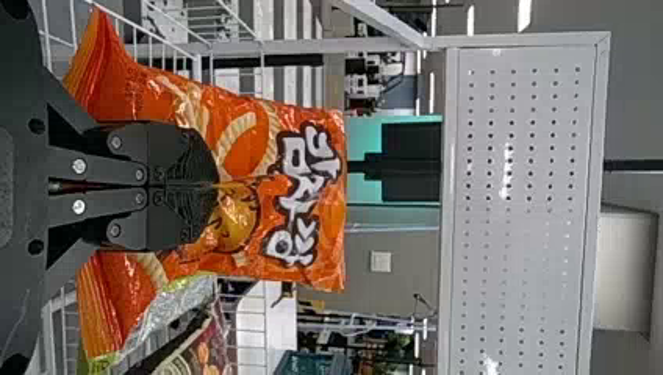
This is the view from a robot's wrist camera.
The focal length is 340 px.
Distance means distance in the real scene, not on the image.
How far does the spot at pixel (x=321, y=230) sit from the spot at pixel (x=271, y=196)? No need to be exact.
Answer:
2 inches
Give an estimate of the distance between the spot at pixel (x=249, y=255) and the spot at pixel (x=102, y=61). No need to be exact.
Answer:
5 inches
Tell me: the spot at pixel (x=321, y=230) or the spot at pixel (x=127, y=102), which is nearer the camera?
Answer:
the spot at pixel (x=127, y=102)
